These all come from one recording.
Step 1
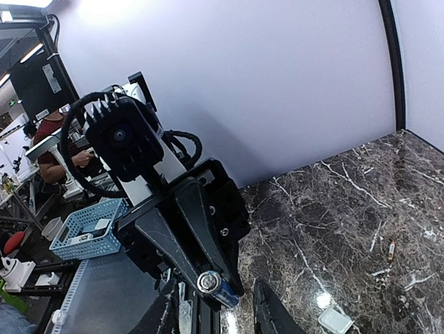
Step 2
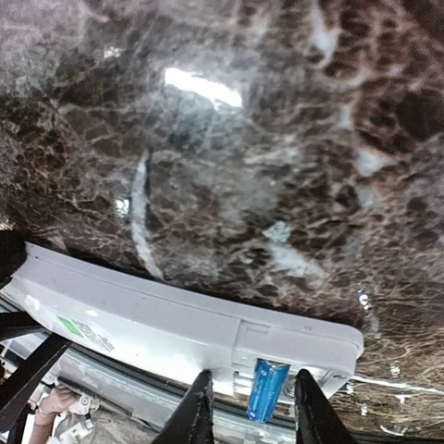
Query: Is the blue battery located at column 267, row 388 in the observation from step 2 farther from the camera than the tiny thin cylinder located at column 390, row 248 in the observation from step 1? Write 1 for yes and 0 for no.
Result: 0
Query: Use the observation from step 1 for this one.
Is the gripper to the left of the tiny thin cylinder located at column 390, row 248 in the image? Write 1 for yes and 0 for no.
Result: 1
